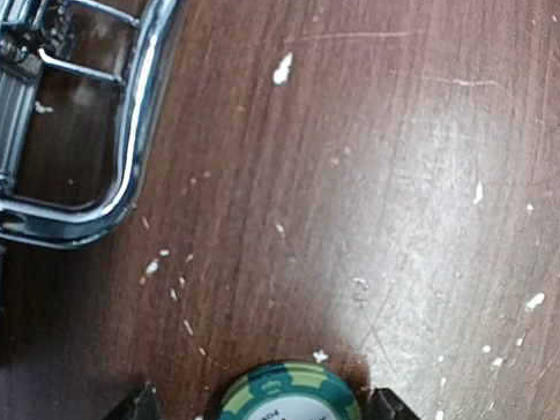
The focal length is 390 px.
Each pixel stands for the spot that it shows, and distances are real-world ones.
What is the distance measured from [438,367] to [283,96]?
0.09 m

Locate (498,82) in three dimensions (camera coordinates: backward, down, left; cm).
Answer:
(-10.3, -3.9, -6.8)

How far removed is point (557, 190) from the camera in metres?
0.10

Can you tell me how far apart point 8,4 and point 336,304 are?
109 mm

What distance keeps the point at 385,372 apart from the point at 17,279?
10.8 cm

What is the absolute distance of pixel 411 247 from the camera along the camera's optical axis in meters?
0.10

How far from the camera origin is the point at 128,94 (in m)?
0.09

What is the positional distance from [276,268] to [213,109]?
0.145 feet

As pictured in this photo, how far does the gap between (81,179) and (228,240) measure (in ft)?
0.14

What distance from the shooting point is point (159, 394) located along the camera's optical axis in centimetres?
9.6

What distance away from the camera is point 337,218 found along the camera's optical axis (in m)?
0.10

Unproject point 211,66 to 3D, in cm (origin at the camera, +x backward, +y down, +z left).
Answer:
(-9.7, -3.8, 1.8)

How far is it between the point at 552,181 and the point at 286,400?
0.10 m

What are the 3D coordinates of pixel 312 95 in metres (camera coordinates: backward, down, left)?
(-0.099, -0.030, -0.009)

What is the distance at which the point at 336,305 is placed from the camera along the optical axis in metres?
0.10

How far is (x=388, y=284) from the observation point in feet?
0.33

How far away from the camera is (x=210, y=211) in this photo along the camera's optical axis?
0.10 m

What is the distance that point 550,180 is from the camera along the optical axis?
10.4cm
